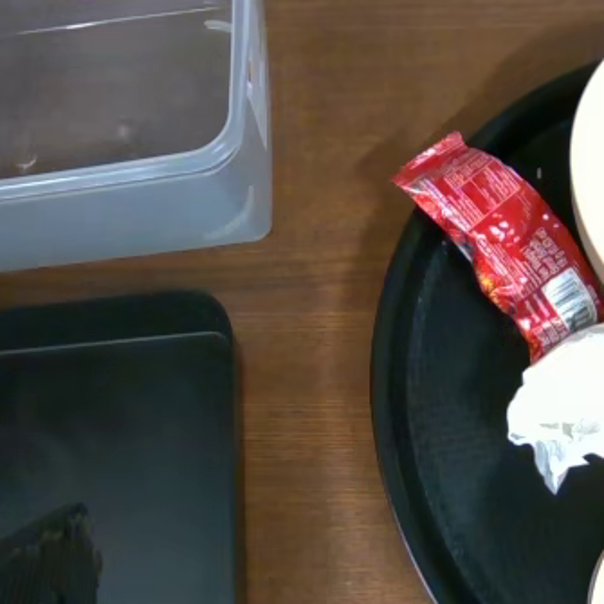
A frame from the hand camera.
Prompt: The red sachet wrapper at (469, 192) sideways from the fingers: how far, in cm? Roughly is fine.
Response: Right 4 cm.

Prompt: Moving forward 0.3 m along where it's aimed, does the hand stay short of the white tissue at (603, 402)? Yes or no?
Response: No.

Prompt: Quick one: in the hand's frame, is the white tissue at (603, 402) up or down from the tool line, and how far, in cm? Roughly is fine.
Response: Down 7 cm.

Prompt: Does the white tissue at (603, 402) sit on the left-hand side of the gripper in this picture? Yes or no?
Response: No.

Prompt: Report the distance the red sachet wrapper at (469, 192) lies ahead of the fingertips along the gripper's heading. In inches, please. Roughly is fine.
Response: 8 in.

